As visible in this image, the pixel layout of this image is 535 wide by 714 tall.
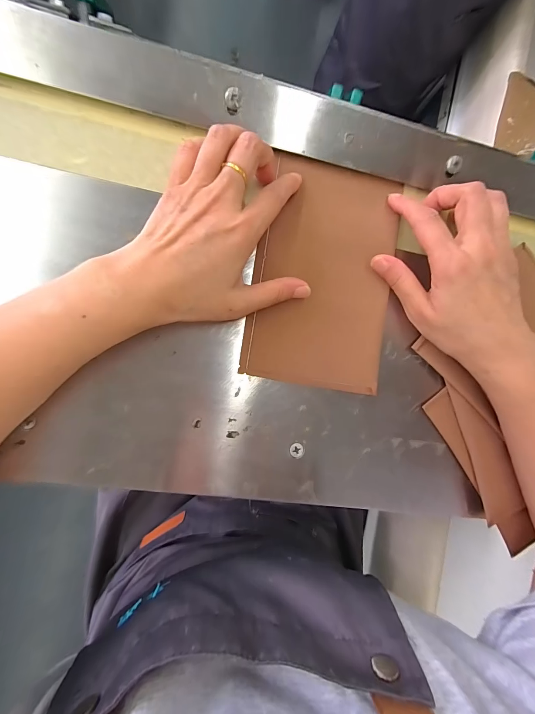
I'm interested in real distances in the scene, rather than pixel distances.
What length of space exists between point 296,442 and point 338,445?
0.04 m

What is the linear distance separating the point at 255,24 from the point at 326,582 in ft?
5.56

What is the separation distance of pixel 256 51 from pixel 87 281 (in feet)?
4.99

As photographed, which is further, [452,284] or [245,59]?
[245,59]

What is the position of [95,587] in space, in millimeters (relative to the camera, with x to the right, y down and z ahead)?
(-231, 309, 413)

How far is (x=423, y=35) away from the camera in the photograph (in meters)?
0.47

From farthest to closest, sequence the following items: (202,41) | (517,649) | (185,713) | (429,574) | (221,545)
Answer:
(202,41) → (429,574) → (221,545) → (517,649) → (185,713)

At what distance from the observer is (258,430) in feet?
0.81

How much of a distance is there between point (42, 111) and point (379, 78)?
0.59 m

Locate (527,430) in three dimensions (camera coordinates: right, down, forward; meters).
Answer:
(0.200, 0.057, 0.237)

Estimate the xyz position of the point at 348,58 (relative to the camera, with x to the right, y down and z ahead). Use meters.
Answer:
(0.151, -0.552, 0.571)

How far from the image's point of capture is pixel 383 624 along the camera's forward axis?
202 mm

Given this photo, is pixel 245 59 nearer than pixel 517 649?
No

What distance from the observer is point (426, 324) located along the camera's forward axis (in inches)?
9.57

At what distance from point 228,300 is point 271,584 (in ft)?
0.68

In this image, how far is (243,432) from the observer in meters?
0.24

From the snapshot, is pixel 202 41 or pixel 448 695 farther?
pixel 202 41

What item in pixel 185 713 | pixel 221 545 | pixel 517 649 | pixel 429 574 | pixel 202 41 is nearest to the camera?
pixel 185 713

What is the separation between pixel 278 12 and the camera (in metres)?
1.18

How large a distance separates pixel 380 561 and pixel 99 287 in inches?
22.04

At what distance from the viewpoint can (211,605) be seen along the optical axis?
0.20 meters

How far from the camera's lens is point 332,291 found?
0.828ft

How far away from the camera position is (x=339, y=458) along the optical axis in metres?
0.25
